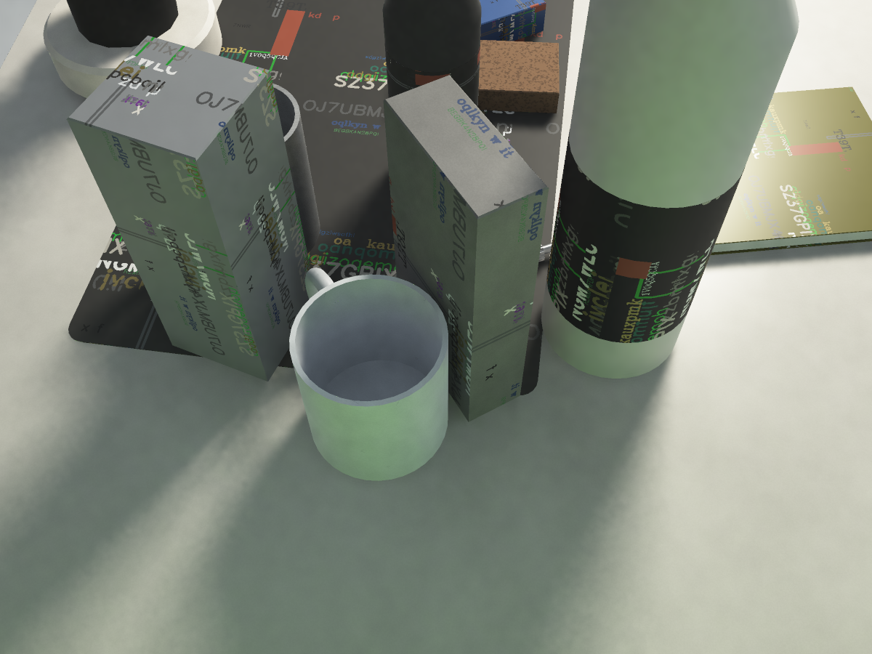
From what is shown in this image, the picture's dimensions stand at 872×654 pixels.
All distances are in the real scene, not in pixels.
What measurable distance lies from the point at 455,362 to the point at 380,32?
0.367m

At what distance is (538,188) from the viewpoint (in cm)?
38.1

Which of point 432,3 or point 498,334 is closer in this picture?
point 498,334

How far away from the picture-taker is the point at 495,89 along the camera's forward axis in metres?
0.662

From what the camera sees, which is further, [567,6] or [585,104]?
[567,6]

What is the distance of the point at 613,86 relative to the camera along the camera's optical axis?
372 millimetres

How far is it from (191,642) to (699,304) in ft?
1.209

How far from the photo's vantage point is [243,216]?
1.444ft

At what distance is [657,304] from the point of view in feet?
1.564

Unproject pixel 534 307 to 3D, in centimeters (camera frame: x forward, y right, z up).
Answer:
(57.0, 6.5, 1.3)

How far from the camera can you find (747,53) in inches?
13.59

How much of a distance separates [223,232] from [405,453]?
155 millimetres

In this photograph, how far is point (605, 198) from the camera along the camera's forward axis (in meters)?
0.421

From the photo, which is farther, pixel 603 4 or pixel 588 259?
pixel 588 259

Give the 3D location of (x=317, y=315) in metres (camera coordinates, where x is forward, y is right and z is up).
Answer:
(0.478, -0.065, 0.007)

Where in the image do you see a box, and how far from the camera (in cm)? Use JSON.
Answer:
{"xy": [466, 235], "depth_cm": 39.2}

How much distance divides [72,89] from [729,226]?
0.511 metres

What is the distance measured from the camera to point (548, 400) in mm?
531
